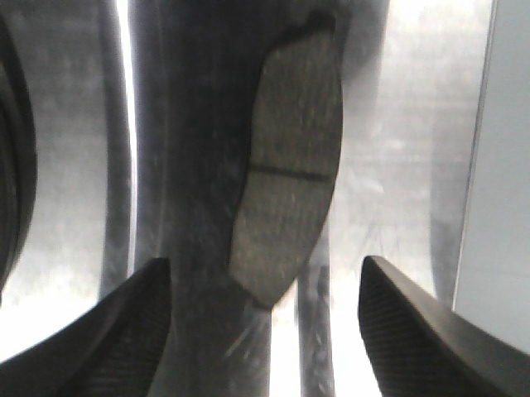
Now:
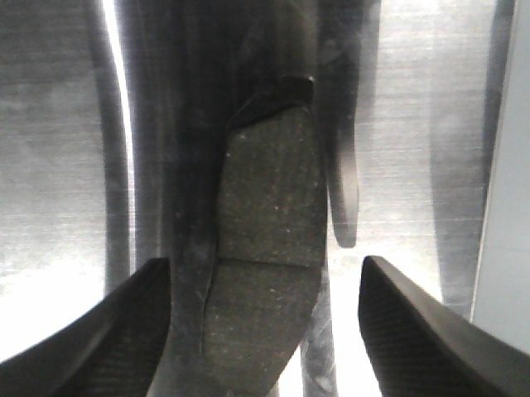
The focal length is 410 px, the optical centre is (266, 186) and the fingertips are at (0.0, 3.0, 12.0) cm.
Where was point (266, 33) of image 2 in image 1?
out of view
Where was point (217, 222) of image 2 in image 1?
[250, 133]
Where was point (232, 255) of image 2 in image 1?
[261, 164]
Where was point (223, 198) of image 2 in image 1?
[257, 111]
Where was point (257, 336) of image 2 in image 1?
[277, 240]
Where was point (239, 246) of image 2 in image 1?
[268, 156]
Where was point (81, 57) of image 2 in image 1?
out of view
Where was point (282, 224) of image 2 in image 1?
[305, 137]
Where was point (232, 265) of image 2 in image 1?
[260, 173]
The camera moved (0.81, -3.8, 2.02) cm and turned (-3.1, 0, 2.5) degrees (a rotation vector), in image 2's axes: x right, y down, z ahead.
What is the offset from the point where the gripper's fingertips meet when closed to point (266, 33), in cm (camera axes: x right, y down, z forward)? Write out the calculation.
Same point in image 1: out of view, so can't triangulate
Estimated depth: about 12.0 cm
Right of the camera = (x - centre x) * depth / focal length = (266 - 266) * 12.0 / 410 = 0.0 cm
Down from the camera = (y - centre y) * depth / focal length = (33 - 186) * 12.0 / 410 = -4.5 cm
Offset = (right, down, depth) - fingertips = (0.0, -4.5, 12.0) - (0.0, 3.0, 12.0) = (0.0, -7.5, 0.0) cm
Would the fingertips close on that exact spot? no
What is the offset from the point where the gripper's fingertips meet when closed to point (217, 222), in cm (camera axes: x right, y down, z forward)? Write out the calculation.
Same point in image 1: (250, 133)
Lens distortion: small
Without the rotation = (250, 133) rotated by (3.1, 0, -2.5) degrees = (247, 111)
Shift in y = 111 - 222 = -111 px
Pixels from centre = 111 - 186 = -75 px
Depth = (focal length * move down - pixels from centre * move ahead) / shift = (410 * (-3.8) - (-75) * 2.02) / (-111) = (-1558 - (-151.5)) / (-111) = -1406.5 / (-111) = 12.7 cm
Right of the camera = (x - centre x) * depth / focal length = (217 - 266) * 12.7 / 410 = -1.5 cm
Down from the camera = (y - centre y) * depth / focal length = (222 - 186) * 12.7 / 410 = 1.1 cm
Offset = (right, down, depth) - fingertips = (-1.5, 1.1, 12.7) - (0.0, 3.0, 12.0) = (-1.5, -1.9, 0.7) cm
Would the fingertips close on that exact spot? maybe
